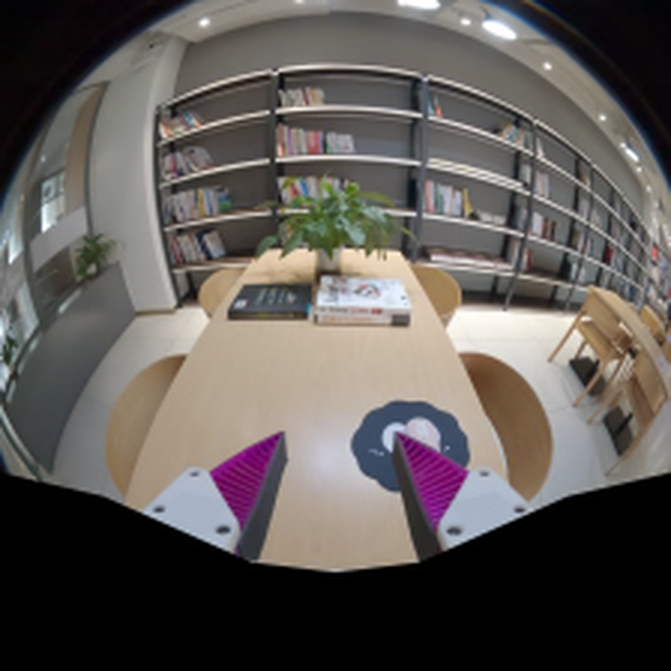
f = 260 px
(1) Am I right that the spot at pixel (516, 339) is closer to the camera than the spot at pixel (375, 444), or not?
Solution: nope
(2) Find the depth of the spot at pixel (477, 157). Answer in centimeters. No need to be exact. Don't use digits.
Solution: one hundred sixty-eight centimetres
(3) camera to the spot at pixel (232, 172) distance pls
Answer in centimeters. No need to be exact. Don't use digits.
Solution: one hundred eighty-five centimetres
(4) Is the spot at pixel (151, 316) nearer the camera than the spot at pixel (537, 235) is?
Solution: nope
